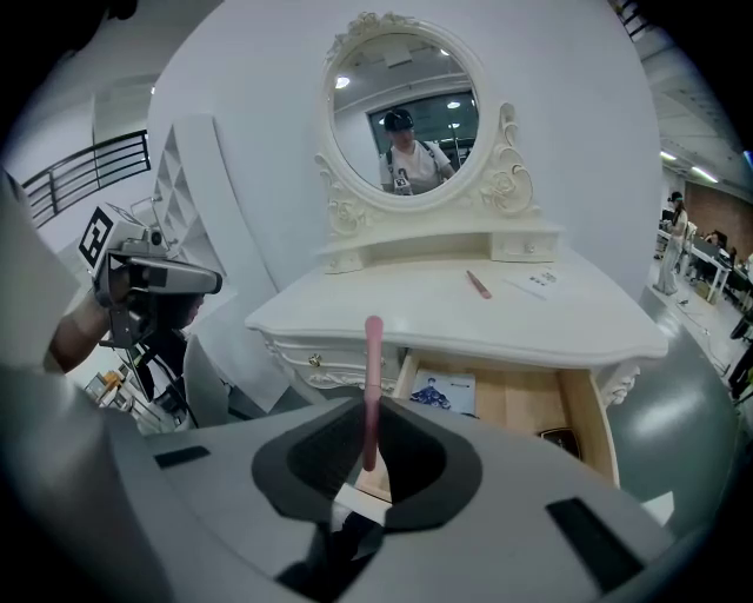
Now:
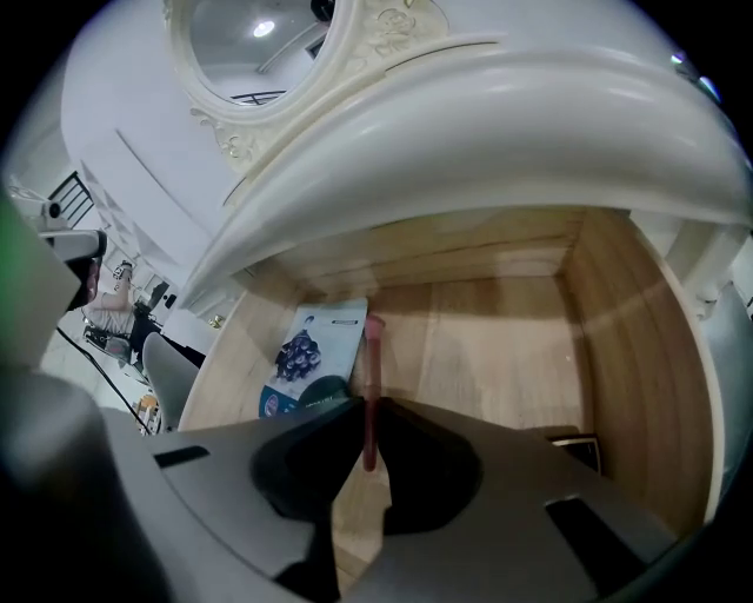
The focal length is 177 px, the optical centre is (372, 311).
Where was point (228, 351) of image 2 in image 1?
[400, 395]
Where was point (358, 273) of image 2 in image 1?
[469, 360]
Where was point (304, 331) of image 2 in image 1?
[430, 387]
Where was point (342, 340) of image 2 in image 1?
[462, 396]
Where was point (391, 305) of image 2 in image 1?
[485, 379]
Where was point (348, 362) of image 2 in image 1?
[469, 406]
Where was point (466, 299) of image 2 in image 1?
[519, 381]
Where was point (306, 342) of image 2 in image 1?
[436, 394]
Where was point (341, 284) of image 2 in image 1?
[453, 363]
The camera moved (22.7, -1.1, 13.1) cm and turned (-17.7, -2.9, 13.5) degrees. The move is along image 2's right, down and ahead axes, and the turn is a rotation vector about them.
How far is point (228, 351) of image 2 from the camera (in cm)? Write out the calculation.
Same point in image 1: (400, 395)
Lens distortion: too large to triangulate
Depth by eye: about 15.3 cm
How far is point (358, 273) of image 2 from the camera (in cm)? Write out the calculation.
Same point in image 1: (469, 360)
Lens distortion: too large to triangulate
Depth by eye: about 18.3 cm
